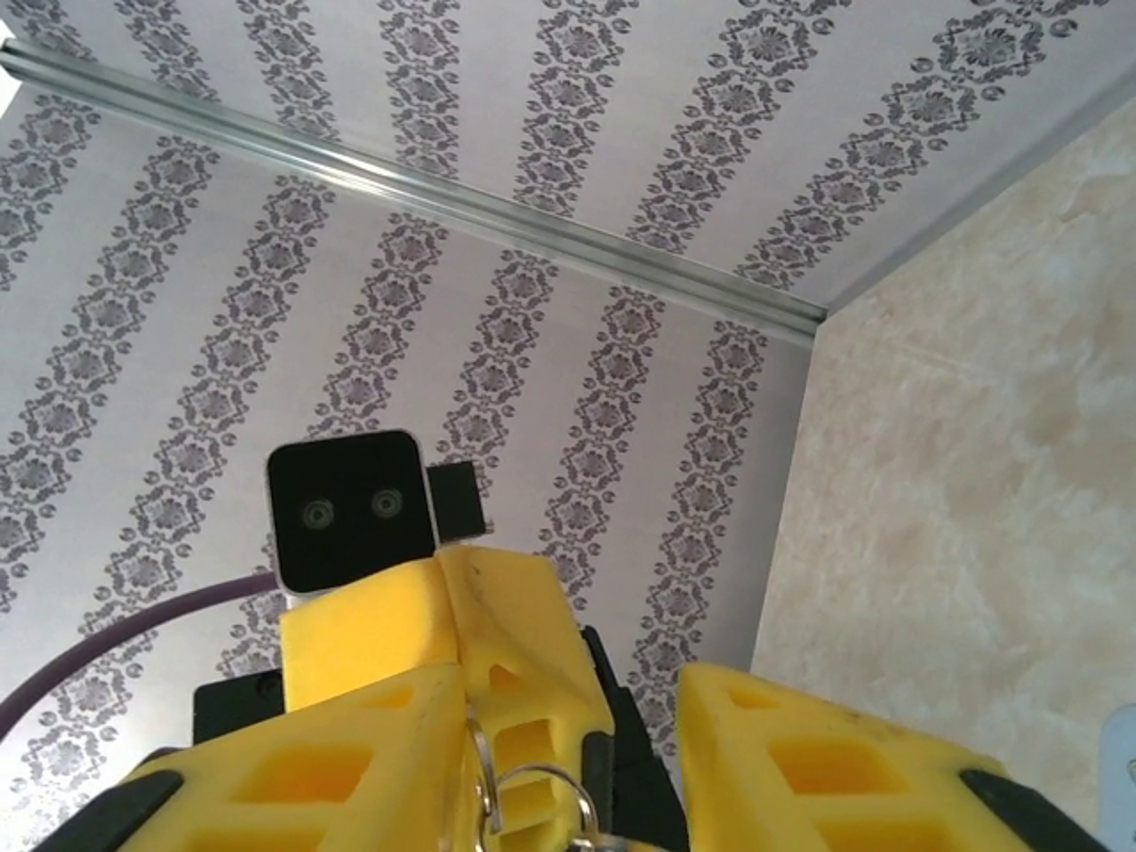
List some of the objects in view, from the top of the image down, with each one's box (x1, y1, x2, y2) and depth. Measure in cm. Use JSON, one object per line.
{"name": "silver metal rail", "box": [0, 39, 825, 337], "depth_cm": 81.3}
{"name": "black camera", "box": [266, 431, 440, 595], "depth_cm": 19.0}

